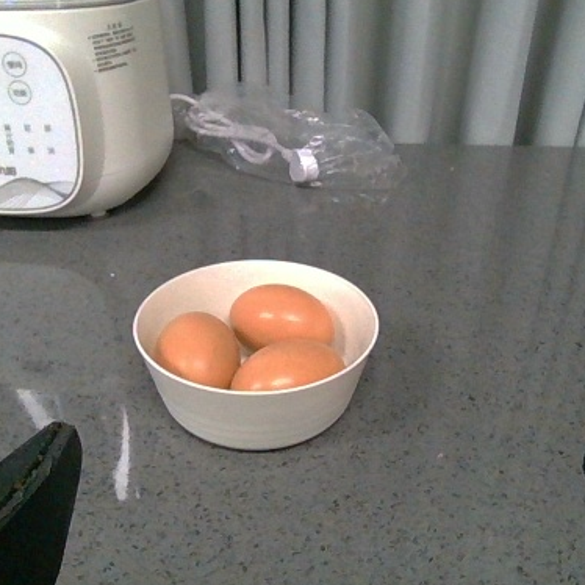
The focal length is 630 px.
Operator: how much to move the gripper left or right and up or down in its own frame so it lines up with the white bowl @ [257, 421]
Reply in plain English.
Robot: It's 0.6 inches left and 4.3 inches down in the gripper's frame.
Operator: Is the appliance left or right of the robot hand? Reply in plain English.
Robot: From what I can see, left.
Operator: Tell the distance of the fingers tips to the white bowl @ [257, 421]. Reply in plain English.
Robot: Looks like 6.8 inches.
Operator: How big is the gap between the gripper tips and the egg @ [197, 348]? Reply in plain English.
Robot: That's about 7.8 inches.
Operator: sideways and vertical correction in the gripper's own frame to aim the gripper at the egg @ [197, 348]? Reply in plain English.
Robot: The alignment correction needed for the egg @ [197, 348] in the gripper's frame is 1.7 inches left and 3.8 inches down.
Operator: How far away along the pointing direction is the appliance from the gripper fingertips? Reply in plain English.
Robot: Around 14.8 inches forward.
